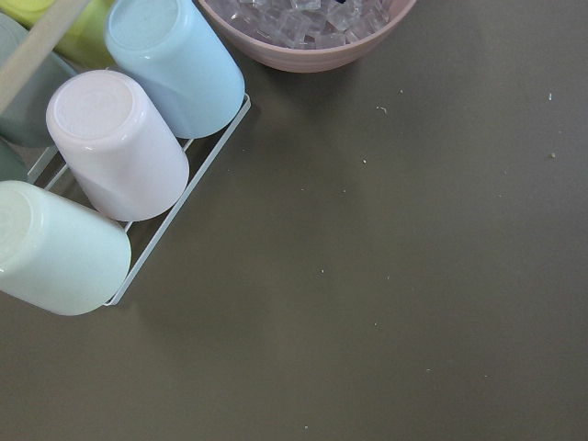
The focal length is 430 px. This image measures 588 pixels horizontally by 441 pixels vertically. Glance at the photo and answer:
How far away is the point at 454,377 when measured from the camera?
0.379m

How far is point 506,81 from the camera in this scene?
0.425 m

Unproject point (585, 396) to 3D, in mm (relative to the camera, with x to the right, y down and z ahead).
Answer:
(259, 155, 378)

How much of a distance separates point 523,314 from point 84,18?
1.390 ft

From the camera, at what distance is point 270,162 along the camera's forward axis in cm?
40.9

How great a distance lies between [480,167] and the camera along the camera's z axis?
1.346 ft

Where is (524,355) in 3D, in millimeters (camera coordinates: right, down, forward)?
(206, 119, 383)

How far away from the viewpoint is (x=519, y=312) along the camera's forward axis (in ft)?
1.276

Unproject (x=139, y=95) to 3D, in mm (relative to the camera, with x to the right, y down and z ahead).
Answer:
(-92, -76, 252)

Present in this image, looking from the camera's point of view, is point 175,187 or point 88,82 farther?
point 175,187

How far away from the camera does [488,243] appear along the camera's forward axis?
0.399 m

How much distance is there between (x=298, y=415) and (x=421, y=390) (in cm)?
11.1

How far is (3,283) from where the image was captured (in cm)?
23.7

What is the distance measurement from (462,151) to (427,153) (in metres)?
0.034

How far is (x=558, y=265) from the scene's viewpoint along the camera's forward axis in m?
0.396

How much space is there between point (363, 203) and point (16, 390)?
0.353m

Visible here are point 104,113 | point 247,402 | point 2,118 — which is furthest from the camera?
point 247,402

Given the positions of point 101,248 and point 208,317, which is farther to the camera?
point 208,317

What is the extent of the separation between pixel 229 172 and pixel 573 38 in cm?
37.5

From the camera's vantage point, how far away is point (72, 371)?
1.235 feet

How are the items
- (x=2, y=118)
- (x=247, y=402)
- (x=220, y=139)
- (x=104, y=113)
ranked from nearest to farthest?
(x=104, y=113) < (x=2, y=118) < (x=247, y=402) < (x=220, y=139)

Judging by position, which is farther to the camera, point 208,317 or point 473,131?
point 473,131

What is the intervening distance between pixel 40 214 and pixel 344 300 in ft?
0.827
